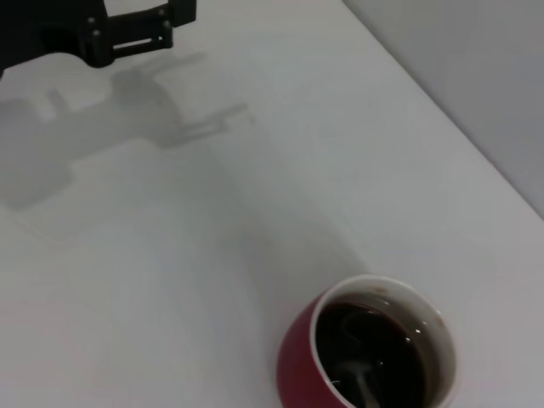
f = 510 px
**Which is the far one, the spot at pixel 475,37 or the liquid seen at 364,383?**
The spot at pixel 475,37 is further.

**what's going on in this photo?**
a red cup with a white inside holds dark liquid on a pale surface, with a black gripper and its shadow at the upper left.

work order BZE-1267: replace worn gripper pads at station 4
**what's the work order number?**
BZE-1267

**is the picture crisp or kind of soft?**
a bit soft and blurry

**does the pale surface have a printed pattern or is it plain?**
plain, no printed pattern

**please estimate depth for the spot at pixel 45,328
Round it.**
Estimated at 0.32 m.

